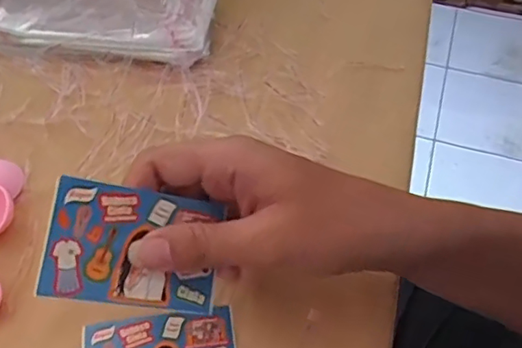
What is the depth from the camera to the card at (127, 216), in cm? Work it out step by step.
Opposite edges: (43, 247), (213, 273)
True size parallel to the image plane: about 8.9 cm
Size in the image = sqrt((213 - 43)^2 + (273 - 247)^2) = 172 px
Focal length: about 550 px
Depth = focal length * true size / size in the image = 550 * 8.9 / 172 = 28.5 cm
